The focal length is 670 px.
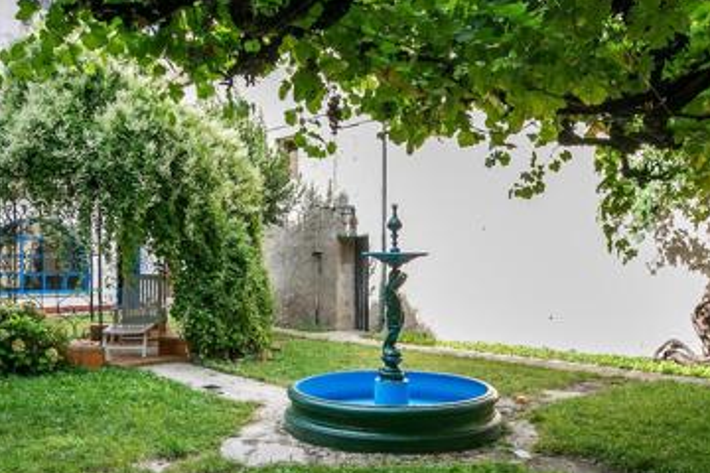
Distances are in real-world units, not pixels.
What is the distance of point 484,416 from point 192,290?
5070 millimetres

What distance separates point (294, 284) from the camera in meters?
14.7

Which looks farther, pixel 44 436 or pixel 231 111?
pixel 44 436

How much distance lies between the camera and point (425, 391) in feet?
23.0

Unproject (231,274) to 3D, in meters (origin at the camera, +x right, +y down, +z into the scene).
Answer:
(-1.76, 0.56, 9.44)

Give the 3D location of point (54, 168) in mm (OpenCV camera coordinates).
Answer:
(-3905, -868, 8558)

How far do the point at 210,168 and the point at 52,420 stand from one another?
428 centimetres

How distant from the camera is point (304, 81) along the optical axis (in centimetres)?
319

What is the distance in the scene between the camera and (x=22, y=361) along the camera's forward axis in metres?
7.97

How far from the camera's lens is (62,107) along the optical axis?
332 inches

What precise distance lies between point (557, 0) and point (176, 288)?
311 inches

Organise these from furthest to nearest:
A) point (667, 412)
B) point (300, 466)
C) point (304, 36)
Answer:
1. point (667, 412)
2. point (300, 466)
3. point (304, 36)

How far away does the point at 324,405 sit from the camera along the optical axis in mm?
5414

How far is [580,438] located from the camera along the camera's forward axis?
5.43 m

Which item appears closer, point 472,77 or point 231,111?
point 472,77

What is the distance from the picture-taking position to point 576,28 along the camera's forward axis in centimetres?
248

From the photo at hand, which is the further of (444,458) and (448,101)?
(444,458)

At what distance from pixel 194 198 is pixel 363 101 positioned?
5.65 metres

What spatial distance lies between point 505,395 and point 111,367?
506 cm

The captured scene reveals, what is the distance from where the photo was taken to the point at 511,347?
1084cm

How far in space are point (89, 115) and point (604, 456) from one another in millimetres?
7211

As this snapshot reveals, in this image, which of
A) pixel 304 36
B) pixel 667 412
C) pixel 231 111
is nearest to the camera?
pixel 304 36

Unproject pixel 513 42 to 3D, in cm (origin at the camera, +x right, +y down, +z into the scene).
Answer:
(62, -76, 277)
